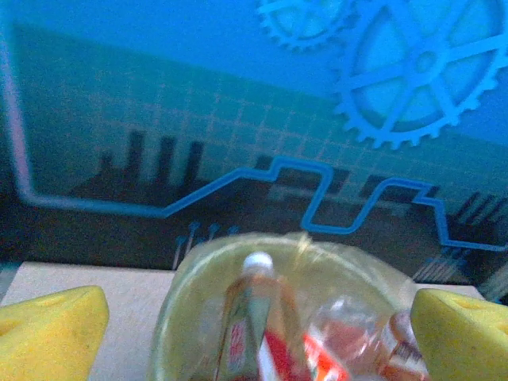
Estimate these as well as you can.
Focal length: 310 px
For the TCP to aim directly at the white-capped bottle at column 250, row 317, the required in-plane correction is 0.2 inches to the left and 4.8 inches down.
To grasp the bin at column 181, row 298, the jaws have to slide left.
